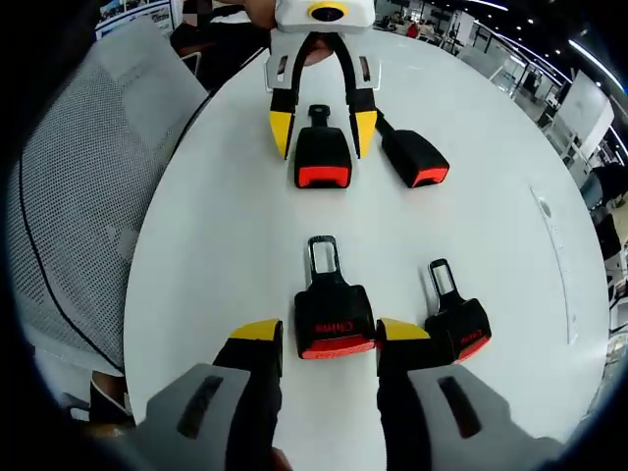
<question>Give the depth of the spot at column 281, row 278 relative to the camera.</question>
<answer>15.1cm.</answer>
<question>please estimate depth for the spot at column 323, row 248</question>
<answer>16.3cm.</answer>
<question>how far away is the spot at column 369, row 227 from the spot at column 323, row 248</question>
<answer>4.5cm.</answer>
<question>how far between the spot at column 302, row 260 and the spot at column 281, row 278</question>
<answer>2.2cm.</answer>
